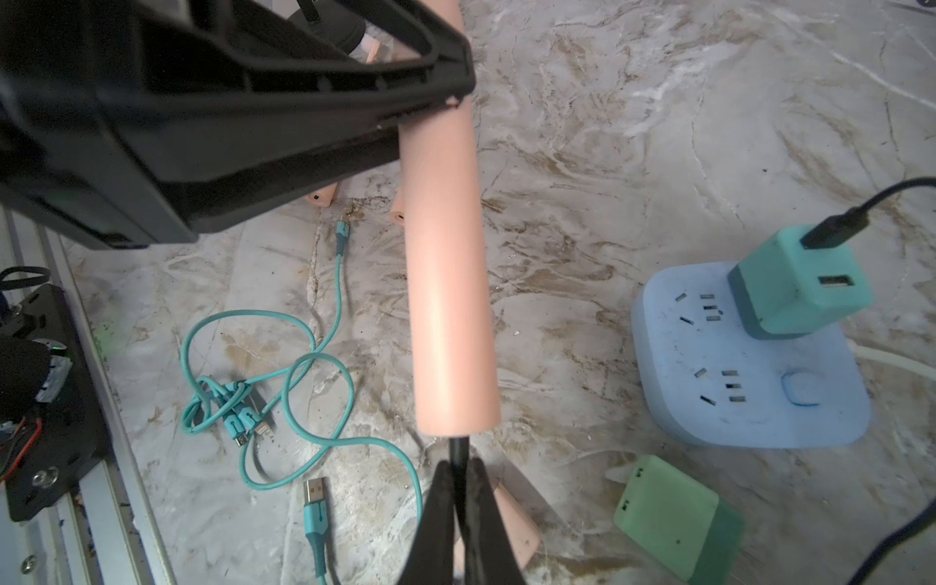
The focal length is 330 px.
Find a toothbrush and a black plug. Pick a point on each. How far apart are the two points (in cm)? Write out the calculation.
Toothbrush: at (444, 283), depth ≈ 9.3 cm
Black plug: at (457, 449), depth ≈ 9.2 cm
Offset in the image plane ≈ 4.3 cm
Depth offset = 9.3 − 9.2 = 0.1 cm
Distance = √(offset in the image plane² + depth offset²) = √(4.3² + 0.1²) = 4.3 cm
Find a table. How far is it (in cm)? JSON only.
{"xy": [608, 127], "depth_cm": 29.0}
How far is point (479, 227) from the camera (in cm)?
10.1
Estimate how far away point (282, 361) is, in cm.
25.7
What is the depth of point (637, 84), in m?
0.304
